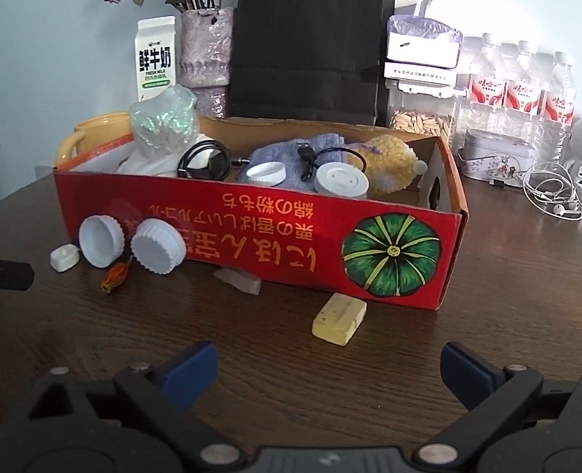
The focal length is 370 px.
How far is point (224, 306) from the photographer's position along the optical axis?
233 millimetres

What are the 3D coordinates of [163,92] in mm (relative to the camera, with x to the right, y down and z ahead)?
(-113, -125, 295)

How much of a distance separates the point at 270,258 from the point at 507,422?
19.5 centimetres

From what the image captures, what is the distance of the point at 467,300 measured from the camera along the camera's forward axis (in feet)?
0.779

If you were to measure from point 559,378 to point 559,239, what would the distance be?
0.222 meters

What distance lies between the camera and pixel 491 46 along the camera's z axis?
47.5 cm

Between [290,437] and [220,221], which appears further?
[220,221]

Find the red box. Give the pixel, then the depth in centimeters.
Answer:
(280, 237), 23.4 centimeters

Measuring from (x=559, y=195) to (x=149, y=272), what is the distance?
52.4 centimetres

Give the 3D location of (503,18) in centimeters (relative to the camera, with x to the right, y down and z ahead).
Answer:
(34.0, -37.6, 46.6)

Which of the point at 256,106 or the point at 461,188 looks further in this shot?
the point at 256,106

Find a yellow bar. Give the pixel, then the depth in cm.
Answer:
[339,317], 20.6 cm

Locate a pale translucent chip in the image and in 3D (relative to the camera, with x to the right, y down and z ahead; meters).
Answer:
(243, 281), at (-0.032, 0.029, 0.243)

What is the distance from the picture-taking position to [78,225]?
0.294 metres

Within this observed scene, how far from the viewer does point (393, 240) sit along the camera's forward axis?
0.211 m

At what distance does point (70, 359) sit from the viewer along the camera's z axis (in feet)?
0.609

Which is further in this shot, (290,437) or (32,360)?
(32,360)

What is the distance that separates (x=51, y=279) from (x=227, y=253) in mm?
155

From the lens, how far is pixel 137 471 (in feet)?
0.156

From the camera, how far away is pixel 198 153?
1.024 feet
